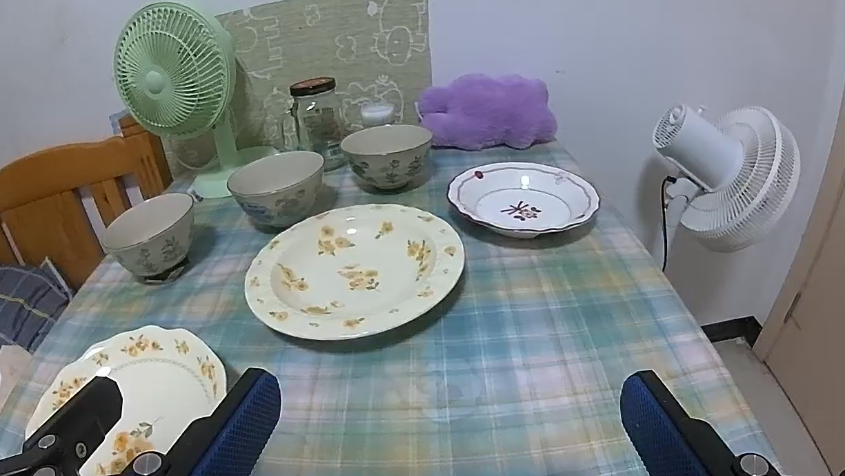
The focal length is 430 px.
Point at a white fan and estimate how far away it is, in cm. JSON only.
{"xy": [741, 162], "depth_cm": 60.2}
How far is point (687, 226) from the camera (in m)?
0.696
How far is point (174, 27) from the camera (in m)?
0.413
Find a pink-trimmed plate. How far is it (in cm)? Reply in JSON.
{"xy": [515, 200], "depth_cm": 52.4}
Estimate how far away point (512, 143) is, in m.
0.684
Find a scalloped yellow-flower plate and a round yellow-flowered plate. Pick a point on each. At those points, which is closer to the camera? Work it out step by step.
Scalloped yellow-flower plate: pixel (358, 271), depth ≈ 41.8 cm
Round yellow-flowered plate: pixel (170, 380), depth ≈ 28.8 cm
Comparison: 28.8 < 41.8
Closer to the camera: round yellow-flowered plate
